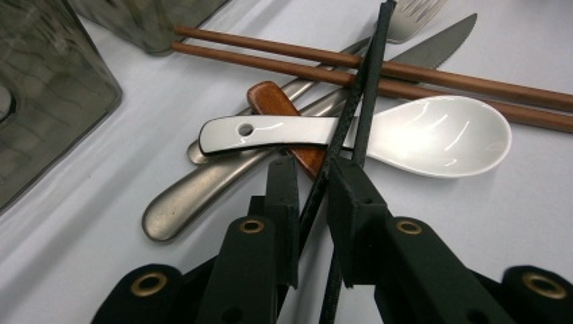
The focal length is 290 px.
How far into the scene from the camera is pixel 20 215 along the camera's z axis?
0.382 ft

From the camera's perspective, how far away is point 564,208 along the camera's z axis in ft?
0.453

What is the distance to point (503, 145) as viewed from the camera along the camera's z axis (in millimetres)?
126

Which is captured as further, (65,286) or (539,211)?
(539,211)

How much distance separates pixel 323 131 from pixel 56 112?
0.105 meters

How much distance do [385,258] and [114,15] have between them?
162mm

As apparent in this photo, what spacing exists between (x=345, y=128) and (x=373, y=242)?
0.045 meters

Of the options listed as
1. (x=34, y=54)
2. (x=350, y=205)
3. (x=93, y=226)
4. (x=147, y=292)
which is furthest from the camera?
(x=93, y=226)

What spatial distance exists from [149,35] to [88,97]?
1.76 inches

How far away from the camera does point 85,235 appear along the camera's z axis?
4.54 inches

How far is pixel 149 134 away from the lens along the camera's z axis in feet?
0.448

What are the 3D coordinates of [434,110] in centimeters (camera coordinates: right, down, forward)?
(7.0, -2.5, 13.9)

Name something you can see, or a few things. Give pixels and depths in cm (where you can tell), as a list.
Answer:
- wooden spoon [280,111]: 13.0 cm
- black chopsticks [365,107]: 11.0 cm
- fork [422,10]
- brown chopsticks [475,81]: 15.3 cm
- white spoon [434,135]: 13.5 cm

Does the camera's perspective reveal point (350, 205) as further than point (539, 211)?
No

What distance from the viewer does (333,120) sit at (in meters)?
0.111

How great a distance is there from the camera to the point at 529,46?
0.608ft

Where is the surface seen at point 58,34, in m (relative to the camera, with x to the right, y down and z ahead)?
(-0.079, -0.044, 0.100)

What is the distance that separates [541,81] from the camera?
0.567 ft
